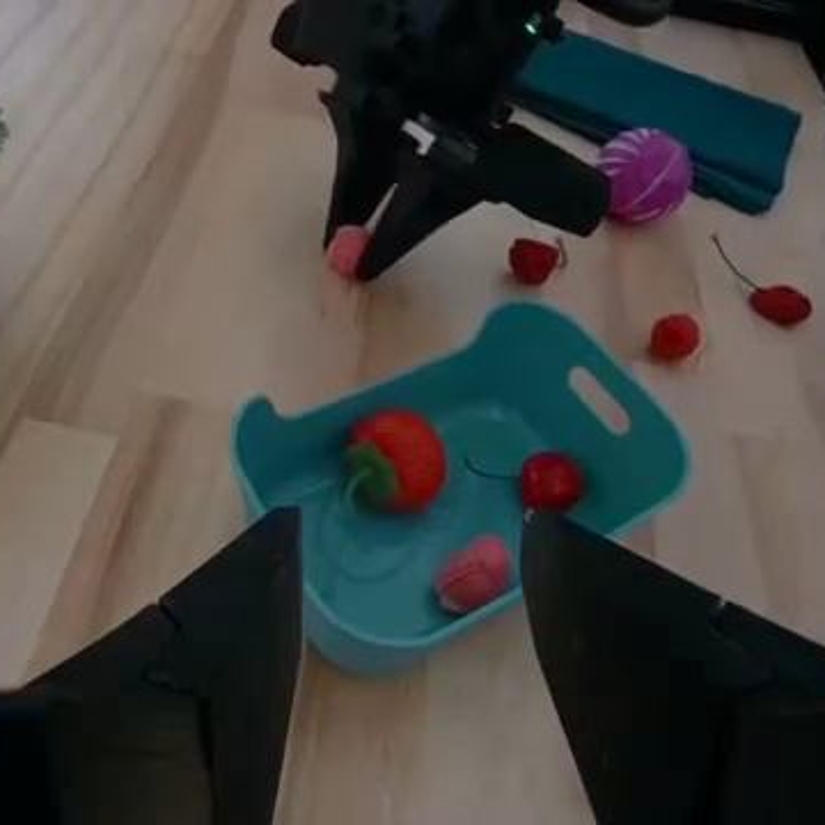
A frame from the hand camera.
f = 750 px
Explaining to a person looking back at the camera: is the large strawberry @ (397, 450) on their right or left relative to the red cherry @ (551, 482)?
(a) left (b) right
b
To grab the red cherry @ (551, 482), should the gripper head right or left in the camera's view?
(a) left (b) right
b
